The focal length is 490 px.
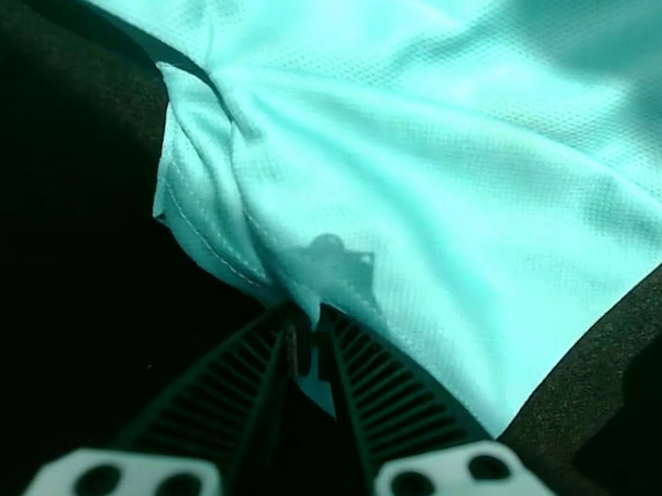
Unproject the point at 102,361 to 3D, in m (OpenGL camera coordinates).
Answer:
(-0.082, -0.041, -0.178)

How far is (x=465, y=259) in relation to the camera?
150mm

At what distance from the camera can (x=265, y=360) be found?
11.0 centimetres

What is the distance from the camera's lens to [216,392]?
97 mm

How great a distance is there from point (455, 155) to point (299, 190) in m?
0.047

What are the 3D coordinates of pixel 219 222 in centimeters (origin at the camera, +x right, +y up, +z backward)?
(-3.3, 0.8, -14.5)

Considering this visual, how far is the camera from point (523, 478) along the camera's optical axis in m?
0.073

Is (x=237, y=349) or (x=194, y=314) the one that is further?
(x=194, y=314)

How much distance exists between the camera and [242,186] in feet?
0.457

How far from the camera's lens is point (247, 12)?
132 millimetres

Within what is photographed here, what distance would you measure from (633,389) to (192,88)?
0.608ft

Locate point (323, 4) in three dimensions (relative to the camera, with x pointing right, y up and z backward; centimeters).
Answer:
(-0.2, 6.6, -13.3)

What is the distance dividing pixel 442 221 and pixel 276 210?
5.0 cm

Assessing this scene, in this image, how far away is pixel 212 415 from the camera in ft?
0.298

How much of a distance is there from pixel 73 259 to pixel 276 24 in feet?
0.330

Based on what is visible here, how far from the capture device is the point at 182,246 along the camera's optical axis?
0.523ft

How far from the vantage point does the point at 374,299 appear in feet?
0.480

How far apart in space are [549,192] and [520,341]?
1.87 inches

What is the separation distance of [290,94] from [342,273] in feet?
0.175
